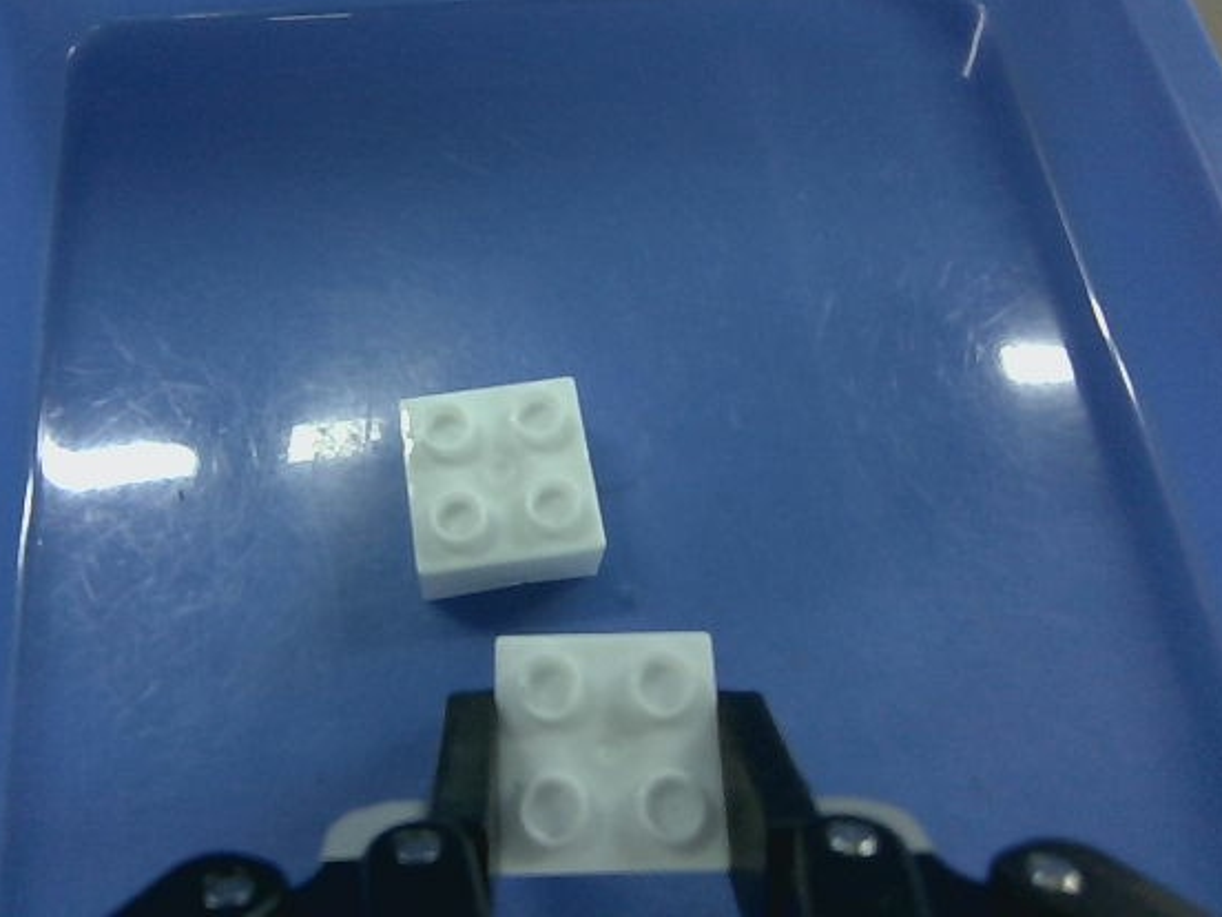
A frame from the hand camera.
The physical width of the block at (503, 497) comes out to 3.1cm.
